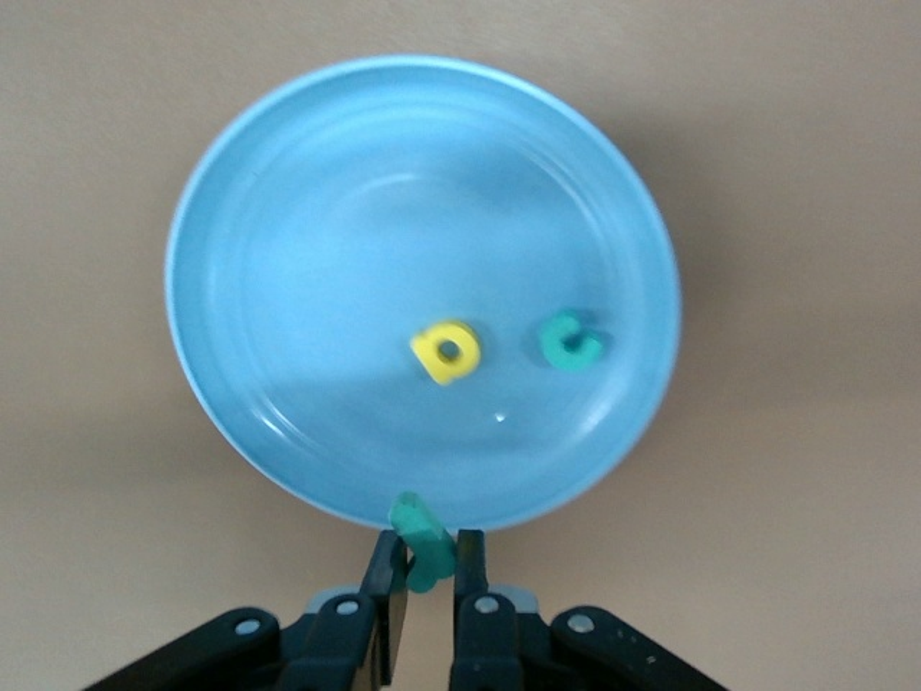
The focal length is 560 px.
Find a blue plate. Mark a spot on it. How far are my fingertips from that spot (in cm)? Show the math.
Where the fingertips would meet: pixel (430, 562), depth ≈ 16.4 cm
Blue plate: pixel (395, 195), depth ≈ 21.4 cm
Forward = object depth − fingertip depth = 21.4 − 16.4 = 5.0 cm
Right of the fingertips ≈ -1.7 cm
Down from the fingertips ≈ -12.2 cm
Distance = √(forward² + right² + down²) = √(5.0² + (-1.7)² + (-12.2)²) = 13.3 cm
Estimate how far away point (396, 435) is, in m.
0.257
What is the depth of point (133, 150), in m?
0.214
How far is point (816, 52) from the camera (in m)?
0.191
